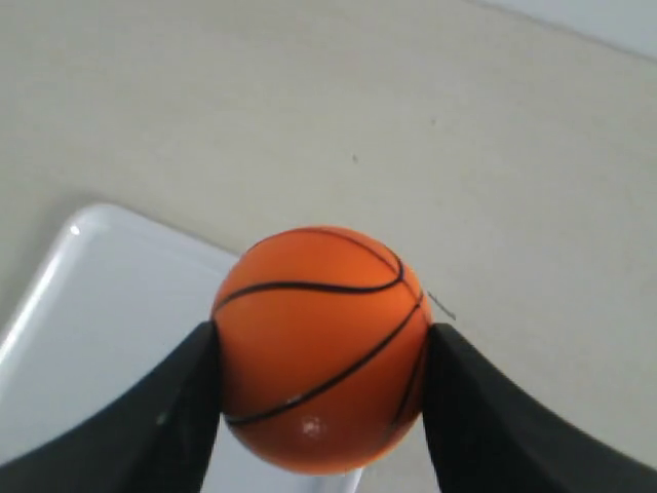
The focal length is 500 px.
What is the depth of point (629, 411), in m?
0.302
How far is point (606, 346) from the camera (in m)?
0.315
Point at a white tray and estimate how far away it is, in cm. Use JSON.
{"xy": [124, 285], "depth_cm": 36.8}
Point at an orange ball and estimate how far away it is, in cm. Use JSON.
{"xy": [322, 315], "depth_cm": 10.1}
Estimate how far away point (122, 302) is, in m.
0.364
